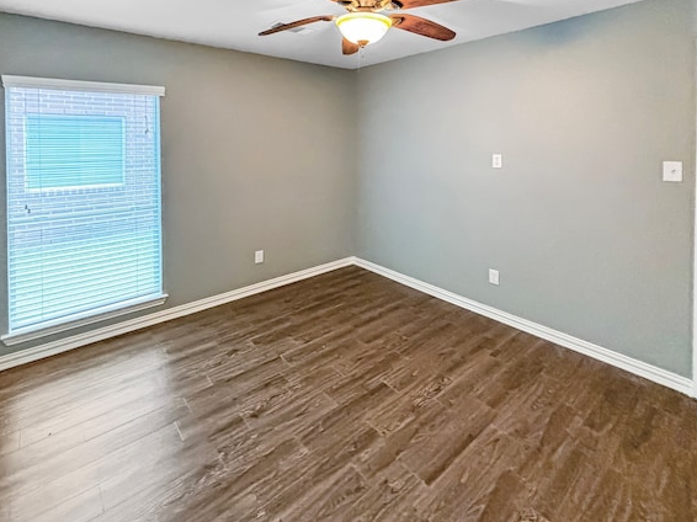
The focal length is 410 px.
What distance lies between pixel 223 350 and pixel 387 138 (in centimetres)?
276

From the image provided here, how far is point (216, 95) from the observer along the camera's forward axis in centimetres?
362

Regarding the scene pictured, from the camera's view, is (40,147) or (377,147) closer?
(40,147)

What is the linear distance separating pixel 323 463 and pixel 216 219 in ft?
8.31

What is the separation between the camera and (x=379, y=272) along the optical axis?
475cm

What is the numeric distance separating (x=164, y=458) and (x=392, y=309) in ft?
7.48

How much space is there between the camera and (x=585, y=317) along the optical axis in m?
3.03

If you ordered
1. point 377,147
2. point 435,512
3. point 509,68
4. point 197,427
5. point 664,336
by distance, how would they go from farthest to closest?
point 377,147 > point 509,68 > point 664,336 > point 197,427 > point 435,512

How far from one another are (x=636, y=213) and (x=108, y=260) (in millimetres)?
3807

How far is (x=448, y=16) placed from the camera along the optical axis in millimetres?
2767

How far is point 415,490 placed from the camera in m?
1.84

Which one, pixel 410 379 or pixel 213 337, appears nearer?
pixel 410 379

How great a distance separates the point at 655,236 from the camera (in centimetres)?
261

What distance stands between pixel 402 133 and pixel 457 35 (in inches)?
45.3

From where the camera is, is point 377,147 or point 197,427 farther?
point 377,147

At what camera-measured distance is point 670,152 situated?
2.48 metres

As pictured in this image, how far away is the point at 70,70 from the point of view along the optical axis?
2817 mm

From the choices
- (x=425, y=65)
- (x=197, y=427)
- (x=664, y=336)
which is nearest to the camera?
(x=197, y=427)

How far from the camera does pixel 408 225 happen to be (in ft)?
14.3

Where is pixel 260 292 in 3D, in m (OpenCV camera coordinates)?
(-0.91, 0.32, 4.23)

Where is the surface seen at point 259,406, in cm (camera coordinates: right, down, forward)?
(-52, 85, 240)

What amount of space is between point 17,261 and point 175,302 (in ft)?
3.88

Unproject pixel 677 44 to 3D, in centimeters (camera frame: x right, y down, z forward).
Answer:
(191, -125, 238)
